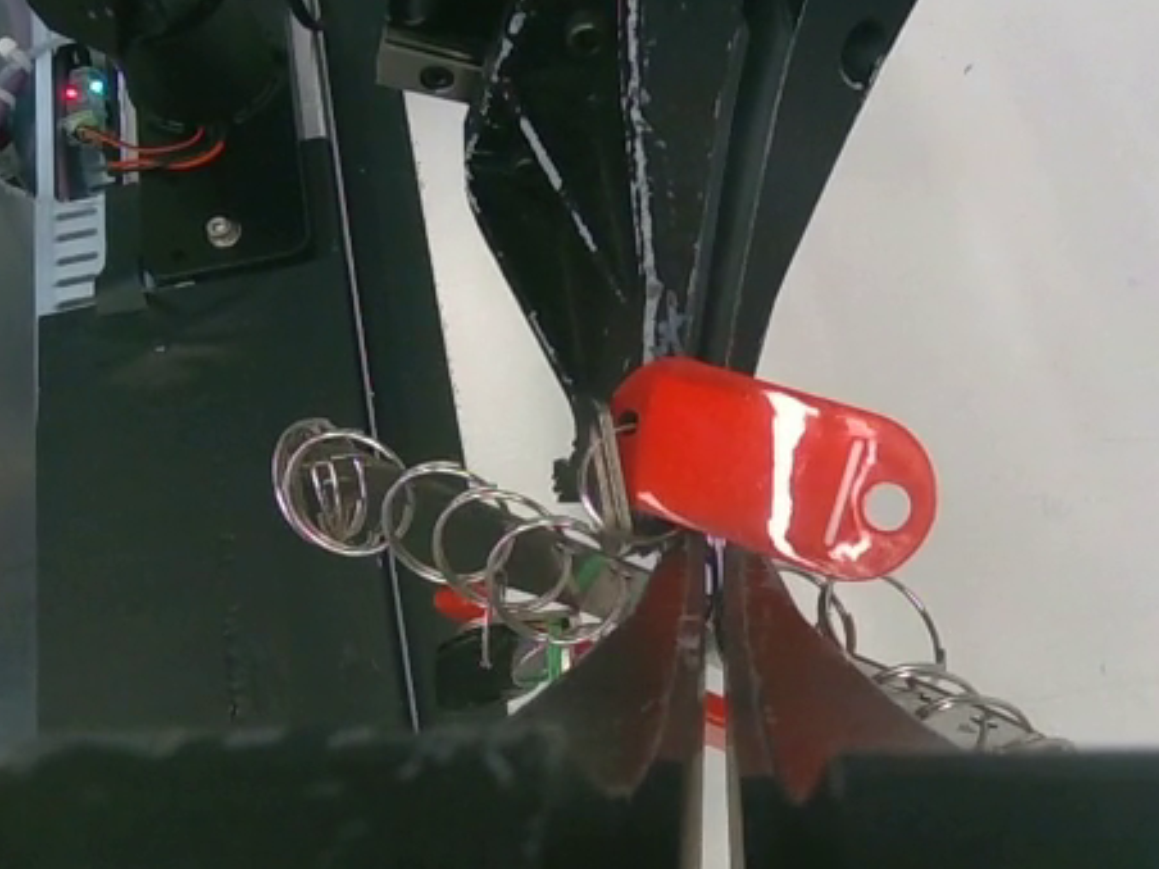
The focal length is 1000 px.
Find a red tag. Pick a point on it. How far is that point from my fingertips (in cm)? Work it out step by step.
Where the fingertips would meet: at (716, 559), depth ≈ 14.9 cm
Red tag: at (775, 475), depth ≈ 13.4 cm
Ahead = object depth − fingertip depth = 13.4 − 14.9 = -1.5 cm
Right of the fingertips ≈ 0.8 cm
Down from the fingertips ≈ -1.3 cm
Straight-line distance = √(ahead² + right² + down²) = √((-1.5)² + 0.8² + (-1.3)²) = 2.1 cm
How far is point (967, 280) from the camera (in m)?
0.451
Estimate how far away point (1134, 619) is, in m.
0.396
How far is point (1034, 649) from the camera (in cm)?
38.9
